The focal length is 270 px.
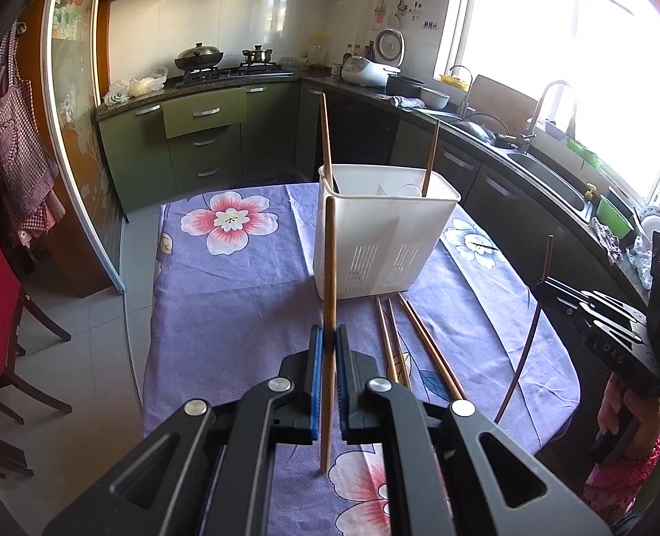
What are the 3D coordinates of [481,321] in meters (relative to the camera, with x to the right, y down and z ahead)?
(0.221, 0.078, 0.338)

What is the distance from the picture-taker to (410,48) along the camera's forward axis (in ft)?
3.953

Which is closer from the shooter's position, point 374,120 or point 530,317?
point 530,317

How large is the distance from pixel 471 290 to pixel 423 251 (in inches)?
5.90

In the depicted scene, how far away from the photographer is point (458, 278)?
394 millimetres

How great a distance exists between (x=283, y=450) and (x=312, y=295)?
0.628 ft

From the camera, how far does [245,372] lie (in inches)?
10.12

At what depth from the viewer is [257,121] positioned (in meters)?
1.442

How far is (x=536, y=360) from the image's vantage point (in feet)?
0.975

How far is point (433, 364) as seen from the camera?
0.288m

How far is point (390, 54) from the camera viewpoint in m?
1.202

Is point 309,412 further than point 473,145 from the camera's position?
No

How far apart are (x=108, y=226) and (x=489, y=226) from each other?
1725 millimetres

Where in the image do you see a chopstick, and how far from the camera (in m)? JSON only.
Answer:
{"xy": [329, 261], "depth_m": 0.135}

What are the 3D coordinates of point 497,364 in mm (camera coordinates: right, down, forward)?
(226, 130, 291)

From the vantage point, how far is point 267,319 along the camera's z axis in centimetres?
30.6

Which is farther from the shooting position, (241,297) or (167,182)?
(167,182)

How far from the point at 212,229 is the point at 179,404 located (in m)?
0.277

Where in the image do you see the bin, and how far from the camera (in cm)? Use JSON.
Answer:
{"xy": [385, 226], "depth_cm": 25.3}
